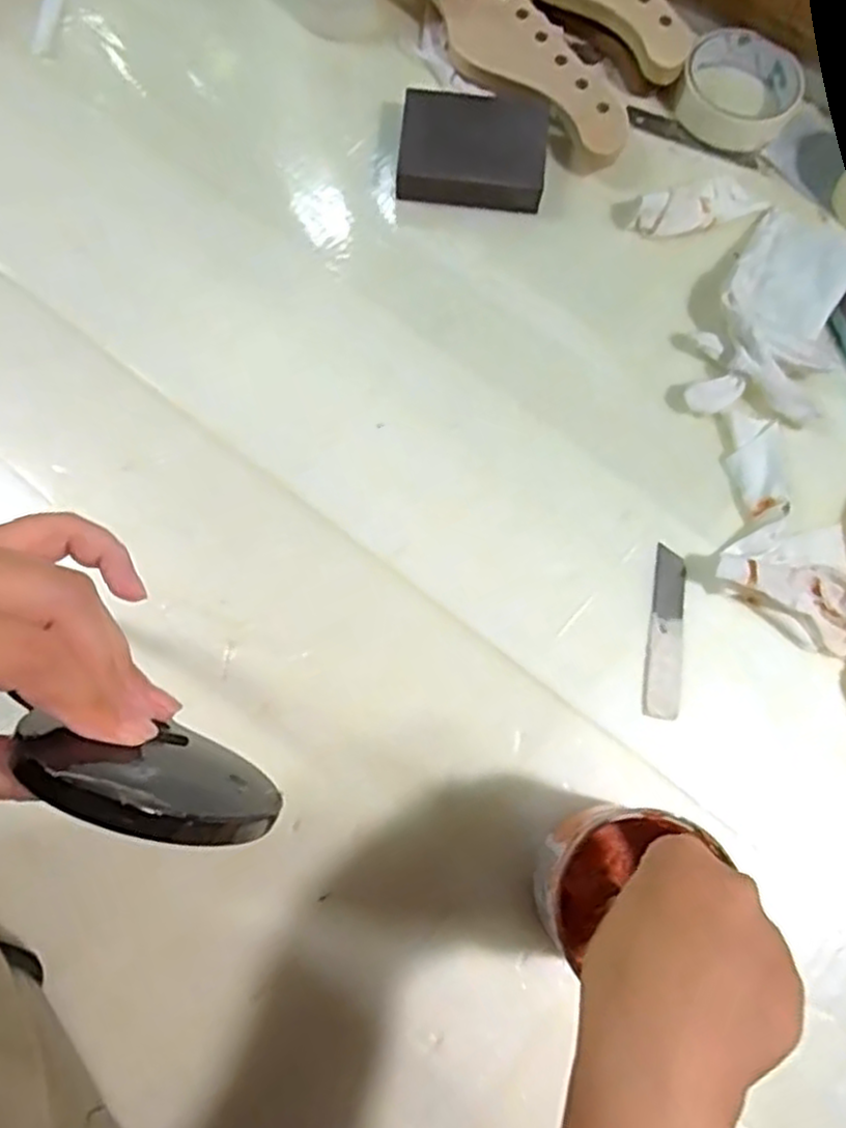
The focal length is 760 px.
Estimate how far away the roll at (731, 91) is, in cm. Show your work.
Edge pixels: (766, 38), (711, 147)
Actual size: about 8.6 cm
Size in the image = sqrt((766 - 711)^2 + (147 - 38)^2) = 122 px
Distance = focal length * actual size / size in the image = 760 * 8.6 / 122 = 53.6 cm
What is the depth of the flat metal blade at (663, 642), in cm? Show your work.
Edge pixels: (671, 550), (660, 719)
Actual size: about 9.9 cm
Size in the image = sqrt((671 - 660)^2 + (719 - 550)^2) = 169 px
Distance = focal length * actual size / size in the image = 760 * 9.9 / 169 = 44.5 cm
